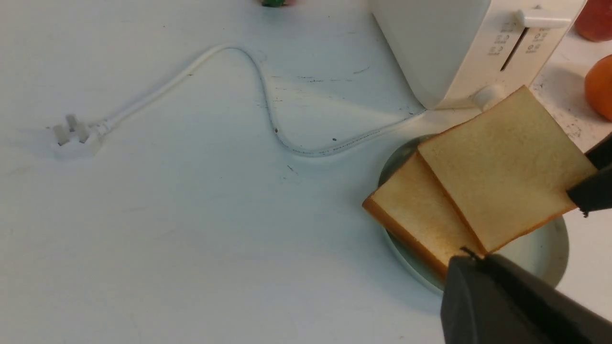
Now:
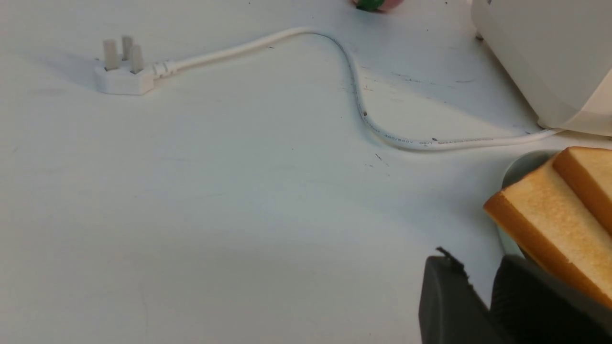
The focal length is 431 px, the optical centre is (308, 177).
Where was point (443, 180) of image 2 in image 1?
[341, 178]
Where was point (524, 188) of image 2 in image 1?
[391, 184]
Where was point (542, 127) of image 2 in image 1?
[423, 106]
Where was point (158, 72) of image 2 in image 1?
[101, 132]
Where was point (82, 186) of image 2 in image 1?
[70, 250]
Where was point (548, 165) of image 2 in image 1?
[414, 156]
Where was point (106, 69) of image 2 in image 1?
[59, 144]
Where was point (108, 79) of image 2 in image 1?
[63, 152]
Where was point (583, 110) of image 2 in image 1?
[446, 98]
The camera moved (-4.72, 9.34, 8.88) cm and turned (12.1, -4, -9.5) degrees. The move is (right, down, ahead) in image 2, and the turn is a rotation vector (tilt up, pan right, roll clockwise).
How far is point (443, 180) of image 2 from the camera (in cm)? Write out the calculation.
In image 1: (341, 178)
Lens distortion: small
Without the rotation = (341, 178) rotated by (-12.1, 4, 9.5) degrees = (364, 279)
Disparity in y = 279 − 180 = 99 px
Pixels from centre = 279 − 177 = 102 px
Depth = (focal length × move down − pixels from centre × move ahead) ÷ disparity = (431 × 9.34 − 102 × 8.88) ÷ 99 = (4025.54 − 905.76) ÷ 99 = 3119.78 ÷ 99 = 31.5 cm
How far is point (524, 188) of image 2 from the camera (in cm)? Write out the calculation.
In image 1: (391, 184)
Lens distortion: small
Without the rotation = (391, 184) rotated by (-12.1, 4, 9.5) degrees = (415, 294)
Disparity in x = 415 − 524 = -109 px
Pixels from centre = 415 − 308 = 107 px
Depth = (focal length × move right − pixels from centre × move ahead) ÷ disparity = (431 × (-4.72) − 107 × 8.88) ÷ (-109) = (-2034.32 − 950.16) ÷ (-109) = -2984.48 ÷ (-109) = 27.4 cm
